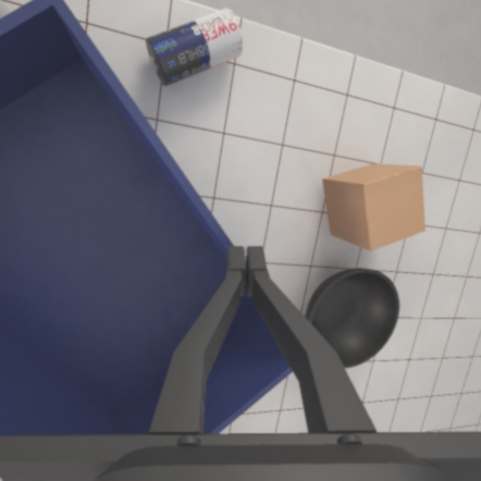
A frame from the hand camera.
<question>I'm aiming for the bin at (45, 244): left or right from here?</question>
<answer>The answer is left.</answer>
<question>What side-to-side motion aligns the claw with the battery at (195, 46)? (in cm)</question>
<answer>My estimate is 2.4 cm to the left.</answer>
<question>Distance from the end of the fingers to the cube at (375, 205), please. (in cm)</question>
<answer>roughly 10.9 cm</answer>
